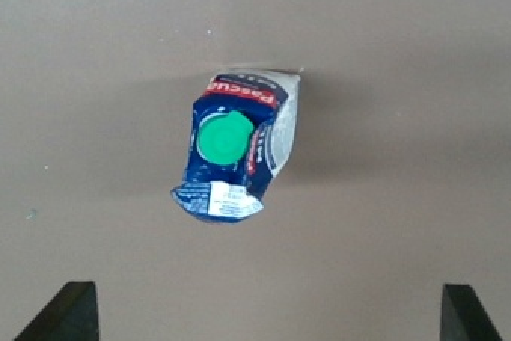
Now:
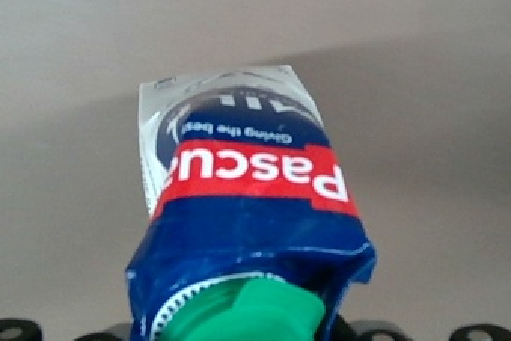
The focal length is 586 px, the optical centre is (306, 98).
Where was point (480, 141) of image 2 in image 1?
out of view
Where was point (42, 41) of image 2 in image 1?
out of view
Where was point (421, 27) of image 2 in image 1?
out of view
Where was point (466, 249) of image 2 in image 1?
out of view
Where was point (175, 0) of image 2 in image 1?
out of view
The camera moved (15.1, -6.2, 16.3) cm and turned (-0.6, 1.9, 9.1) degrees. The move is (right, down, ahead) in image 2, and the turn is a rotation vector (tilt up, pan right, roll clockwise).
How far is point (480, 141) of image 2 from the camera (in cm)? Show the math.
Same point in image 1: out of view, so can't triangulate
Depth by eye ≈ 41.1 cm
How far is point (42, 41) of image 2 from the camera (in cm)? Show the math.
Same point in image 1: out of view, so can't triangulate
Depth by eye ≈ 37.9 cm
